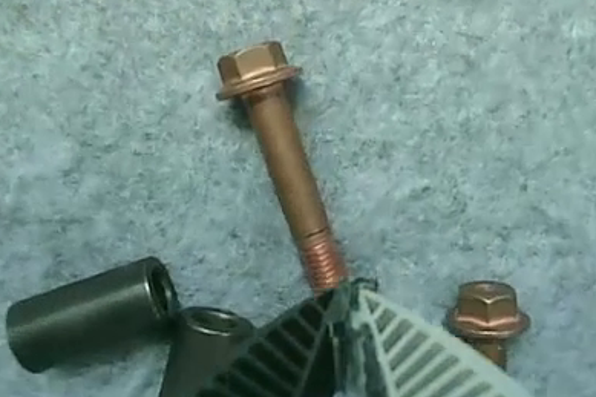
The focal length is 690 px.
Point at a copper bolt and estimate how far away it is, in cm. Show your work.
Position in the image: (255, 72)
Endpoints: (250, 47), (297, 249)
Size in pixels = √((297 - 250)² + (249 - 47)²) = 207 px
Real size ≈ 4.9 cm
Distance from the camera = focal length · real size / size in pixels = 690 · 4.9 / 207 = 16.3 cm
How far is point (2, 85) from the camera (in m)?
0.165
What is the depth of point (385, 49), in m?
0.172
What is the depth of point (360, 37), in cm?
17.1
